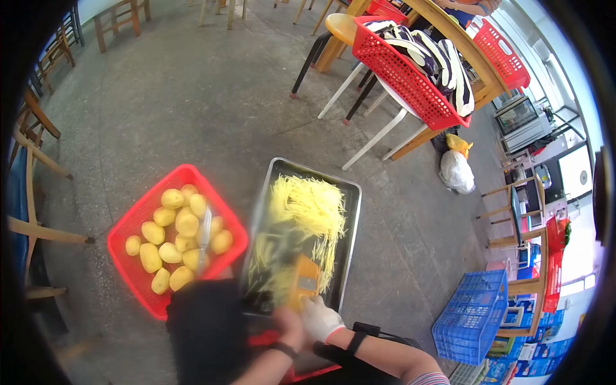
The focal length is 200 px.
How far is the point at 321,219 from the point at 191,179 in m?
0.465

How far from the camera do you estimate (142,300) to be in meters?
0.305

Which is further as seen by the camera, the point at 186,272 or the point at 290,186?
the point at 290,186

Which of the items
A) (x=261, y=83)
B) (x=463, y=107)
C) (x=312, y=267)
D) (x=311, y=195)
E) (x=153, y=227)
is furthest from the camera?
(x=261, y=83)

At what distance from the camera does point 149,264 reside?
0.402 meters

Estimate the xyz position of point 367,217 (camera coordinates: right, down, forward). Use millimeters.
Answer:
(252, 90, 821)

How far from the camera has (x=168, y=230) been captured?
1.620ft

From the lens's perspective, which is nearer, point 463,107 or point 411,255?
point 463,107

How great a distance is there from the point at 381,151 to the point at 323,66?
57.0 centimetres

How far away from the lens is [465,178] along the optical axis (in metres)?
1.002

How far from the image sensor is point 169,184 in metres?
0.476

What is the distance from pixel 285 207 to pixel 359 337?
0.473m

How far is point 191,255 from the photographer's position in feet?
1.628

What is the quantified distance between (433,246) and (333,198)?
0.701 metres

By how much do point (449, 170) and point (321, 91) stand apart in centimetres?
91.9

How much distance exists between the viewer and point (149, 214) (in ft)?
1.487

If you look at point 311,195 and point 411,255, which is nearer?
point 311,195

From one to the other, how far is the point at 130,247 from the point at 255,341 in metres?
0.467

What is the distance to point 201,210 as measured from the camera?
511 mm

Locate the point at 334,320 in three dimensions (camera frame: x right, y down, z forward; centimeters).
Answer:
(6.0, 28.9, 39.3)

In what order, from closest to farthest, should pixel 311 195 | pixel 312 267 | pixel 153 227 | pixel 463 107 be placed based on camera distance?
pixel 463 107 → pixel 153 227 → pixel 312 267 → pixel 311 195

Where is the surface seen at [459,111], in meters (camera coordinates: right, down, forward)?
(0.374, -0.210, 0.348)

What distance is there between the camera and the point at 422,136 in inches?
30.44
